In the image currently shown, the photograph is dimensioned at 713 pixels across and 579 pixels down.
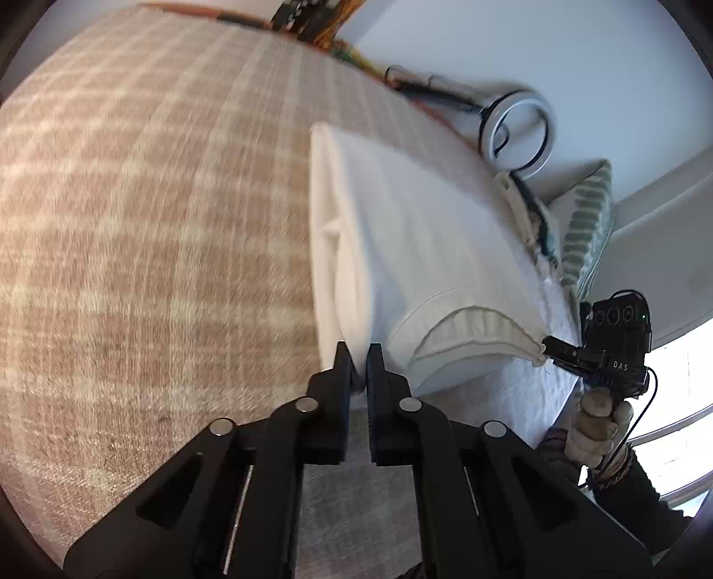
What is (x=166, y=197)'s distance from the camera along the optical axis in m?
0.118

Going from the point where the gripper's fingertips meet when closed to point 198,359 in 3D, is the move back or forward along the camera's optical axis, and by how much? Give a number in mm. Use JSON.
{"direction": "back", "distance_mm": 26}

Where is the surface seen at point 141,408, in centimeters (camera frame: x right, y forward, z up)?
(-9.1, 8.1, -5.2)

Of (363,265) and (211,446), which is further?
(363,265)

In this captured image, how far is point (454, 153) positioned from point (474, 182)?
0.061 meters

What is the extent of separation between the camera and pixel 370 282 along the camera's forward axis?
14.1cm

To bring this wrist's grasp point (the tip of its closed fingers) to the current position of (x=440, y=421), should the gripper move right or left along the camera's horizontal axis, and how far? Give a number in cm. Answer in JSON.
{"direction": "right", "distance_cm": 2.4}

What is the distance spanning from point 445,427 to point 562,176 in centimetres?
103.7

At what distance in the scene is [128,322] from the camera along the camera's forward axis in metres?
0.090

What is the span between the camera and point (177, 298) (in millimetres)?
108

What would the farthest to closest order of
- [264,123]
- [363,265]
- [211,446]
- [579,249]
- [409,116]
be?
[579,249], [409,116], [264,123], [363,265], [211,446]

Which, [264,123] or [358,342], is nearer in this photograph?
[358,342]

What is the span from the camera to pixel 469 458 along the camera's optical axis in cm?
6.4

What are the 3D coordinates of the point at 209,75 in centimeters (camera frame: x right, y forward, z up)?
(-13.0, 16.2, 18.3)

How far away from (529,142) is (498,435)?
31.00 inches

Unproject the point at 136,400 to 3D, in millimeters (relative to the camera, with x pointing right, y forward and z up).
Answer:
(-94, 81, -48)

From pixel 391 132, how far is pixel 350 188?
18.6 centimetres

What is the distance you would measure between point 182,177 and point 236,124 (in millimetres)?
67

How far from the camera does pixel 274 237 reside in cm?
15.1

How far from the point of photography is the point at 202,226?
127 mm

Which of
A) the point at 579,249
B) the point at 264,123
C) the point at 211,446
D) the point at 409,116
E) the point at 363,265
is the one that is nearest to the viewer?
the point at 211,446

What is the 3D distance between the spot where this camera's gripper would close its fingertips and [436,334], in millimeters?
49

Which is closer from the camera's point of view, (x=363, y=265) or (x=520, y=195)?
(x=363, y=265)

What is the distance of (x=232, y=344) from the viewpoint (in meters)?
0.117

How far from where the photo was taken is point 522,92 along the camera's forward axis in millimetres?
423

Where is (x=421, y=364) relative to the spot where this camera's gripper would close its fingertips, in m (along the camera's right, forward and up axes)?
(0.035, 0.018, -0.009)

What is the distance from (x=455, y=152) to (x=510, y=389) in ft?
1.282
